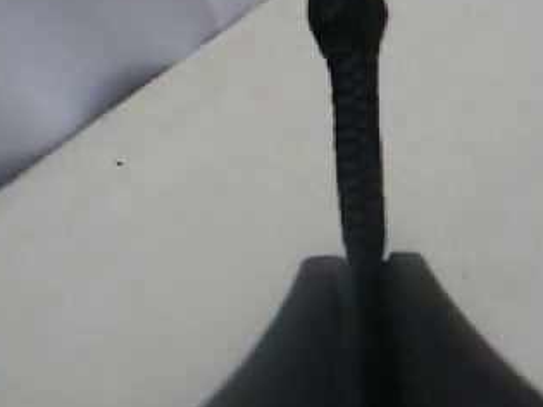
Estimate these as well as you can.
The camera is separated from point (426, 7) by 357 mm.
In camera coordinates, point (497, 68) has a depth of 334 mm.
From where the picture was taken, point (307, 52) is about 367 mm away.
